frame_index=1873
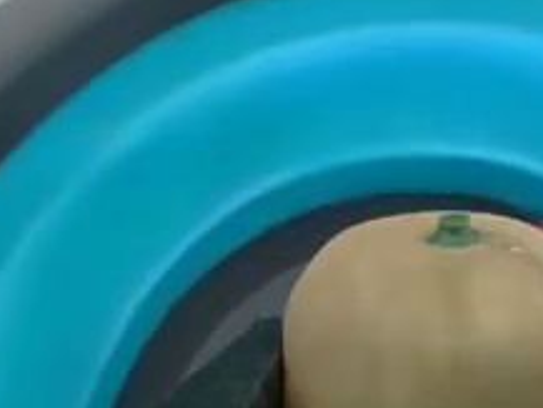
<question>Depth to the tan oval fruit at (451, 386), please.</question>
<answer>82 mm</answer>
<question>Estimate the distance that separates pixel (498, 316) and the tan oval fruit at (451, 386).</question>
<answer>9 mm</answer>
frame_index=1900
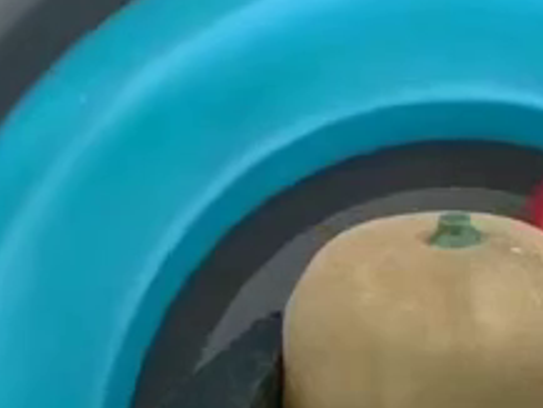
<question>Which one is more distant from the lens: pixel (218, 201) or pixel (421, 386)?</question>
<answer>pixel (218, 201)</answer>
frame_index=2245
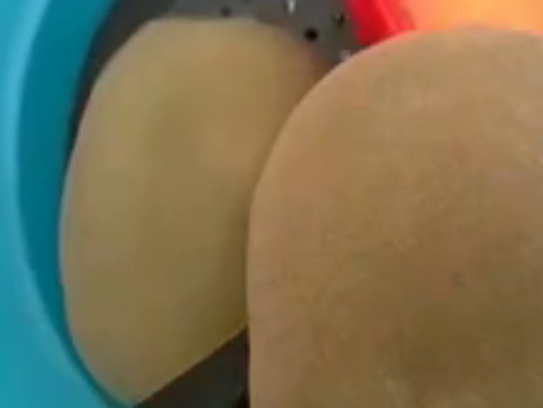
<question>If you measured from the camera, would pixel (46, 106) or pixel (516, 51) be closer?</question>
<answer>pixel (516, 51)</answer>
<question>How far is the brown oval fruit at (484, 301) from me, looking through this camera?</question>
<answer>70 mm</answer>
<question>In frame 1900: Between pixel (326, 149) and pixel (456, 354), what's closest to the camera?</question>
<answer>pixel (456, 354)</answer>
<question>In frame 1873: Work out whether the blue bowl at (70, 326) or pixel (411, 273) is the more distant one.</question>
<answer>the blue bowl at (70, 326)</answer>
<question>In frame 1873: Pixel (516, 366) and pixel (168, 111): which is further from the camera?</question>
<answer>pixel (168, 111)</answer>
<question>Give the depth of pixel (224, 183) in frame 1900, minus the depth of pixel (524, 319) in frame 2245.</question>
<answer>82 mm</answer>
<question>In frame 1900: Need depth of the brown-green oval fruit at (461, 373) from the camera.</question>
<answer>79 mm</answer>
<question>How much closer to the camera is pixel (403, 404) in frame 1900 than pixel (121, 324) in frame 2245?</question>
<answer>59 mm</answer>
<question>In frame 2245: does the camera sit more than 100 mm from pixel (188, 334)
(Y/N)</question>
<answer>Y</answer>
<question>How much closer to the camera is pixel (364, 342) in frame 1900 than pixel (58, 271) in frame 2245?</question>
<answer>70 mm</answer>
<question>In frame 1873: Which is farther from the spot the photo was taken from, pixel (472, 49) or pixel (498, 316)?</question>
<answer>pixel (472, 49)</answer>
